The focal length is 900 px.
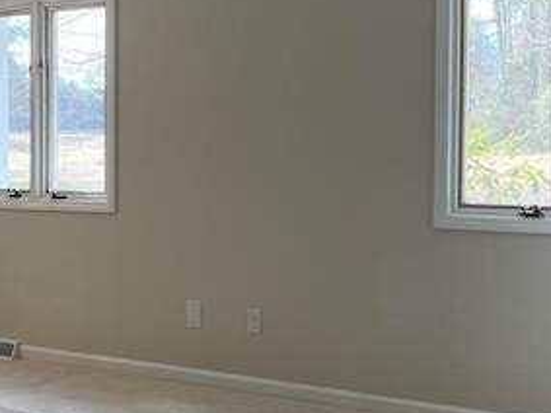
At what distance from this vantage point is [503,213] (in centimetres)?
391

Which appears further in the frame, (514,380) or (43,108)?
(43,108)

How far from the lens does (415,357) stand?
4.09 m

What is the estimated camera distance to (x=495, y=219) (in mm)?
3894

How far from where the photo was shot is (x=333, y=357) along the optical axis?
14.1 feet

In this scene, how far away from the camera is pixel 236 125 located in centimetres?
449

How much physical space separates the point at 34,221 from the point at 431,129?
246 centimetres

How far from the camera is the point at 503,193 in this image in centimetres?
395

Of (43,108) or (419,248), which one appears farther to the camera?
(43,108)

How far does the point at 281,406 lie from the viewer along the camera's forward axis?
4.26m

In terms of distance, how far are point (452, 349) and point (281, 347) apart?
2.82 feet

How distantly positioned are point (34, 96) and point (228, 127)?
1.38m

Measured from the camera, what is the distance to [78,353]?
505 centimetres

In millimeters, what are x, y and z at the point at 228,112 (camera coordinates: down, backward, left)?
(-479, -4507, 237)

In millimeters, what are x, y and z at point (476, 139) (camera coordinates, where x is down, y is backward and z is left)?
(-299, -3981, -885)

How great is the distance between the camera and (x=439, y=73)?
3953 mm

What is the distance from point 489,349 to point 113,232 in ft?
6.93

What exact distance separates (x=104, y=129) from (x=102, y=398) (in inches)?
58.7

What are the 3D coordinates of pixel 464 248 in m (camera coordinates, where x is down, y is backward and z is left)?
(0.18, -3.97, -0.83)

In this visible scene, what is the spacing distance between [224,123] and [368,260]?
1021mm

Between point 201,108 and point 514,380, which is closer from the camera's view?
point 514,380
